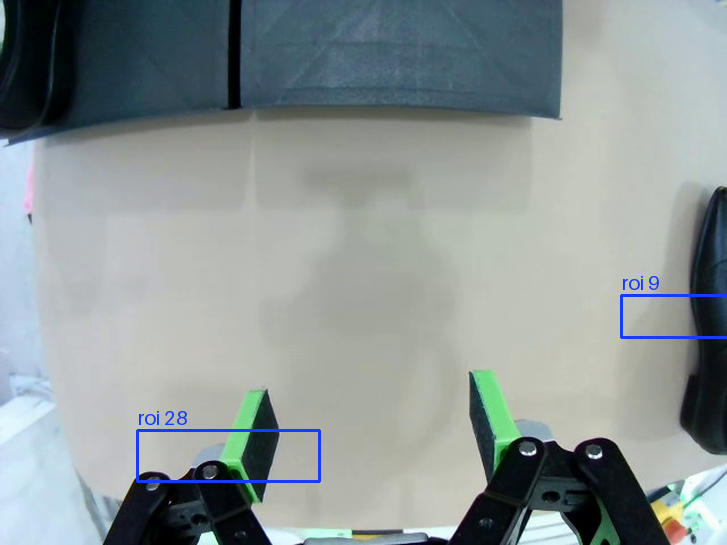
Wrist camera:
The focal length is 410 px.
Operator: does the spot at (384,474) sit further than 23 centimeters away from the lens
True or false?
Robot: true
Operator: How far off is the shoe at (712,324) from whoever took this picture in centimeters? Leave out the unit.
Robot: 30
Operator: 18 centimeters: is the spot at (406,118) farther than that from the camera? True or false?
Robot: true
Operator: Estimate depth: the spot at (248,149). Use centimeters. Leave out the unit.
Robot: 31
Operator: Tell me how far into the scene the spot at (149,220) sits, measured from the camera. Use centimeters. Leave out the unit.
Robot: 31
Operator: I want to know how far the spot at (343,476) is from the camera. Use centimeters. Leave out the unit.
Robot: 35
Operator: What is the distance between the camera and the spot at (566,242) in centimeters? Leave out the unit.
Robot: 32
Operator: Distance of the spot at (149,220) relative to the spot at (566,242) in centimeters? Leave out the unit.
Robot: 35
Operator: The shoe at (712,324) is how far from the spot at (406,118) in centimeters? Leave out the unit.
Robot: 35
